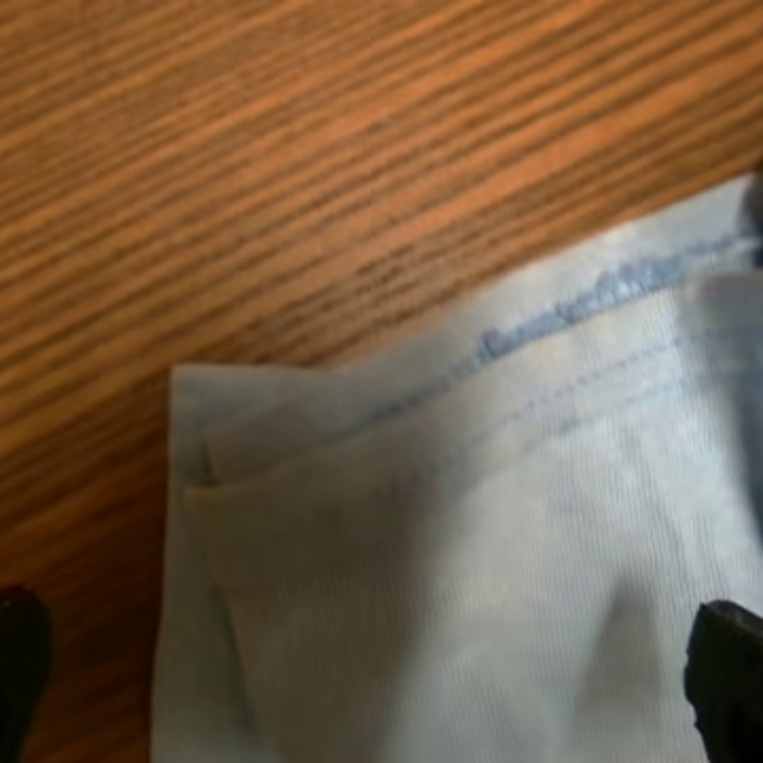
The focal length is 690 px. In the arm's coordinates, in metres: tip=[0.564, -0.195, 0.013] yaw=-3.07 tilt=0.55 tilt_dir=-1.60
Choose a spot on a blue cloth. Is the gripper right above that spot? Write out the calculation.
Blue cloth: at (721, 414)
Where the gripper would land: (361, 600)
Gap right in the picture ≈ 0.062 m
Gap up in the picture ≈ 0.031 m
Picture right, in the arm's axes = (cos(yaw), sin(yaw)) = (cos(-3.07), sin(-3.07)) = (-0.997, -0.072)
Picture up, in the arm's axes = (-sin(yaw), cos(yaw)) = (0.072, -0.997)
Move = gap right · picture right + gap up · picture up = 0.062 · (-0.997, -0.072) + 0.031 · (0.072, -0.997) = (-0.060, -0.035) m
Goal = tip + move = (0.564, -0.195) + (-0.060, -0.035) = (0.504, -0.230) m
Distance to move = √((-0.060)² + (-0.035)²) = 0.069 m
Lined up (within 0.02 m)? 0.069 ≥ 0.02, so no
